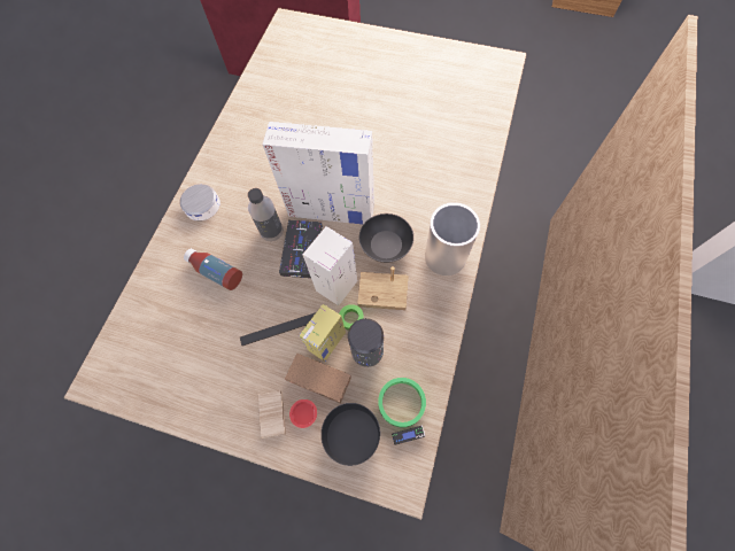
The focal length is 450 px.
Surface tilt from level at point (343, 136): 0°
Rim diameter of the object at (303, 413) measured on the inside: 44 millimeters
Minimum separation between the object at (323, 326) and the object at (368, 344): 27 millimeters
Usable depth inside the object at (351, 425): 63 millimeters
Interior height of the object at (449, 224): 143 millimeters
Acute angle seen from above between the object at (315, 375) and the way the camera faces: 64°
